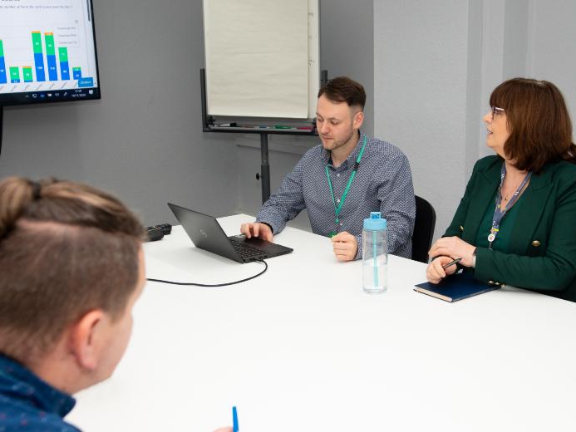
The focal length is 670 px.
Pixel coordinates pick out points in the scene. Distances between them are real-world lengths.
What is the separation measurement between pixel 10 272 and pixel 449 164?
282cm

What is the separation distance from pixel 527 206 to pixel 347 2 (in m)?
2.33

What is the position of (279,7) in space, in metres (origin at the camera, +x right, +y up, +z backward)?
(-0.05, 1.13, -3.63)

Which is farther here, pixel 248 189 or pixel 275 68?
pixel 248 189

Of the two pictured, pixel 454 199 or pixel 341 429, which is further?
pixel 454 199

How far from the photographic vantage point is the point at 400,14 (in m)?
3.38

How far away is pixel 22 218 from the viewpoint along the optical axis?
723 millimetres

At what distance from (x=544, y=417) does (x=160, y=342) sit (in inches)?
34.6

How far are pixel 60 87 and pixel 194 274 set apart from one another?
2.09m

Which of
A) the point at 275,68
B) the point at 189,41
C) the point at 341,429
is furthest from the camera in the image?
the point at 189,41

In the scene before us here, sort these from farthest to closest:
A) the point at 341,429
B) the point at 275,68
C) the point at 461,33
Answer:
the point at 275,68 → the point at 461,33 → the point at 341,429

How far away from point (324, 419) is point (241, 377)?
247mm

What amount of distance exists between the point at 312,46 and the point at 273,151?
47.2 inches

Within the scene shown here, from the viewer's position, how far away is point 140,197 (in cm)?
466

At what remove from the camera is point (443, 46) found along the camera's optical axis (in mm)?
3195

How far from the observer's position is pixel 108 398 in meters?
1.36

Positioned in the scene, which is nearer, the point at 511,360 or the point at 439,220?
the point at 511,360

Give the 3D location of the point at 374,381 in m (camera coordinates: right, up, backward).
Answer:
(0.18, -0.35, -1.40)

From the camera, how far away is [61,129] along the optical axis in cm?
422

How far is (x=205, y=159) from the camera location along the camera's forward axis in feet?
16.2

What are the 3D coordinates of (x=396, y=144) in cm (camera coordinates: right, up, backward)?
(57, 38, -355)

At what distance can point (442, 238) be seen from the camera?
2078 mm

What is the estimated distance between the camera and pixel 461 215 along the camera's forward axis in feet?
7.47
